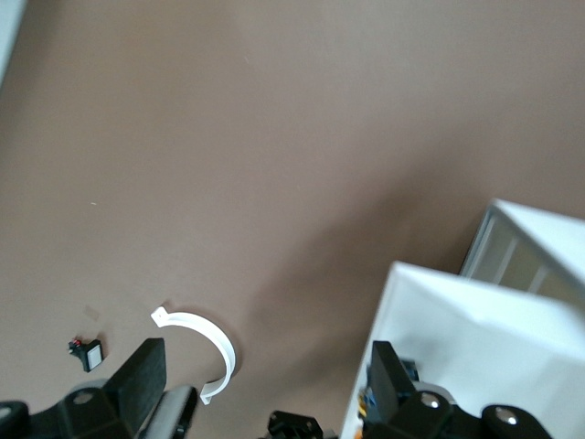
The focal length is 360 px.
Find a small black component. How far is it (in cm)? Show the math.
Pixel: (88, 352)
Edge pixels: (77, 338), (98, 363)
Size in the image = √((98 - 77)² + (363 - 338)²) = 33 px
Real size ≈ 6.0 cm
Depth = focal length × real size / size in the image = 360 × 6.0 / 33 = 65.5 cm
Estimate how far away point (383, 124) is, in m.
0.417
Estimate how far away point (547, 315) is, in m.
0.206
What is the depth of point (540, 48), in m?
0.359
